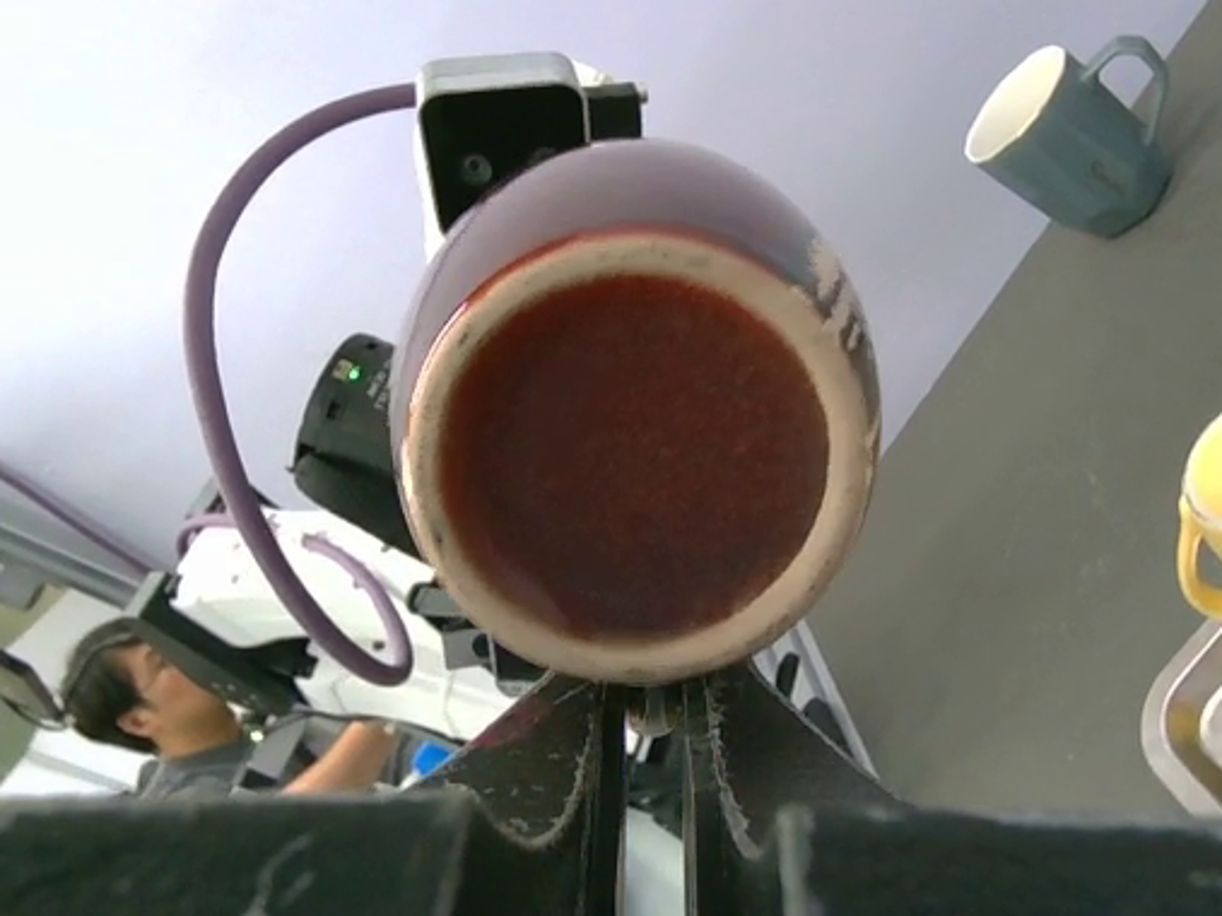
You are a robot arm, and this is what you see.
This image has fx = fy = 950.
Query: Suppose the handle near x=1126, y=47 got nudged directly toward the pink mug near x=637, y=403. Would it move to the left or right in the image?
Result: left
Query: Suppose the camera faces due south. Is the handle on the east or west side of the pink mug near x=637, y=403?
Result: west
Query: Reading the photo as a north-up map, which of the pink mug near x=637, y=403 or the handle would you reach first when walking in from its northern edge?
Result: the handle
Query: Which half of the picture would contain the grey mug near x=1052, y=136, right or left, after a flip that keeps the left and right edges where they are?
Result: right
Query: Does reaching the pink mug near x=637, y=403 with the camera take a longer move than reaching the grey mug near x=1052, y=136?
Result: no
